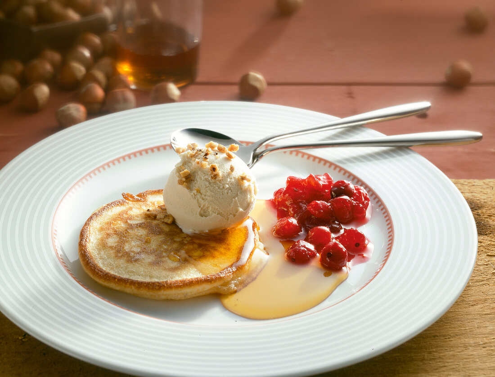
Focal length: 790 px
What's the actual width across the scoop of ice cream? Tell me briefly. Something like 50 millimetres.
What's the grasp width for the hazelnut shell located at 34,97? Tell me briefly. The hazelnut shell located at 34,97: about 18 millimetres.
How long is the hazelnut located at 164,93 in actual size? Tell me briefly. 21 millimetres or so.
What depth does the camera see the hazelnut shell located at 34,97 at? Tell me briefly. Maybe 545 millimetres.
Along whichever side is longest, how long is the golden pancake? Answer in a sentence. That's around 94 millimetres.
